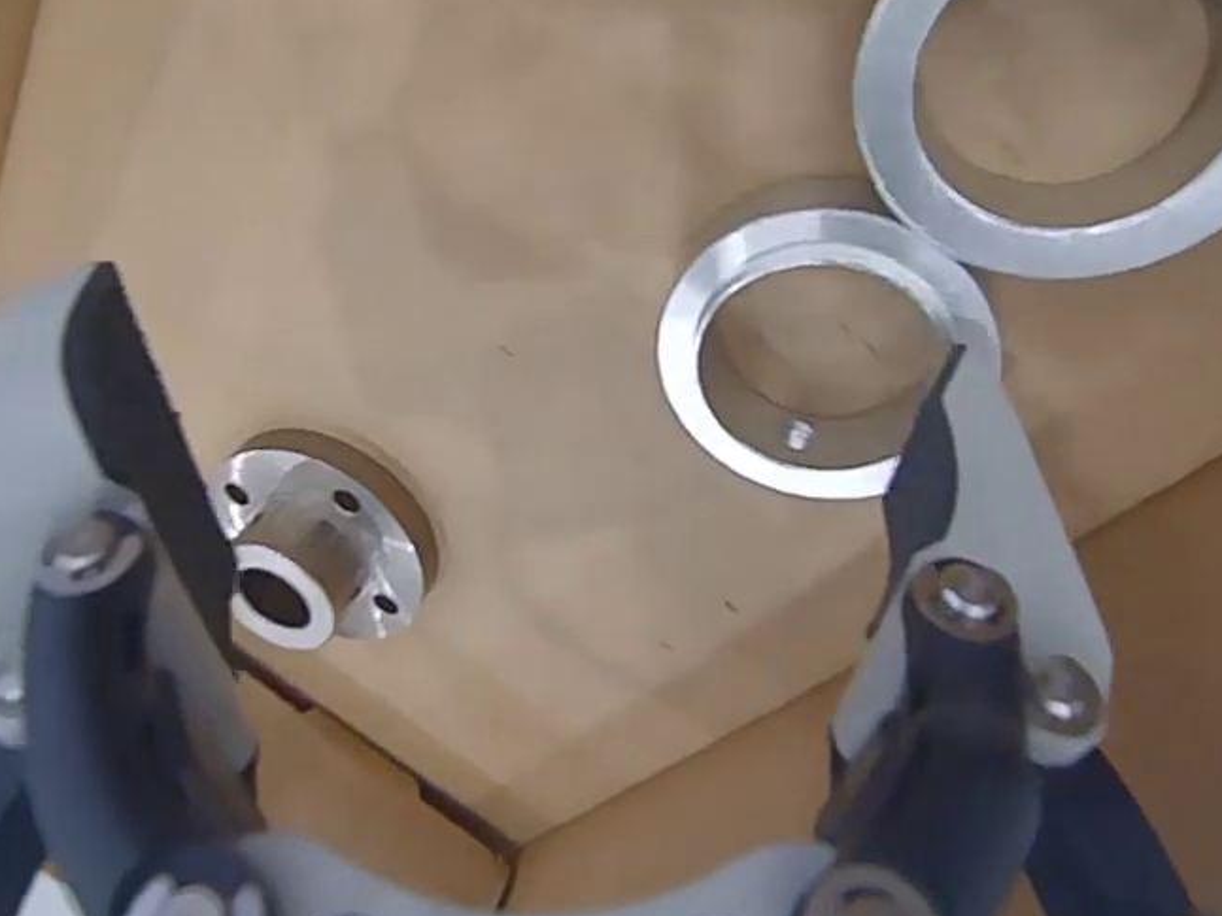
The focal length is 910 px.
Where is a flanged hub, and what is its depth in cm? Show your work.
Position in the image: (310, 556)
Edge pixels: (322, 458), (322, 646)
Apparent span = 646 − 458 = 188 px
Actual span ≈ 4.0 cm
Depth = focal length × actual span / apparent span = 910 × 4.0 / 188 = 19.4 cm
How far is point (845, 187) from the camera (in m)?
0.130
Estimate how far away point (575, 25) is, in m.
0.132
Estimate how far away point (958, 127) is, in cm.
12.0
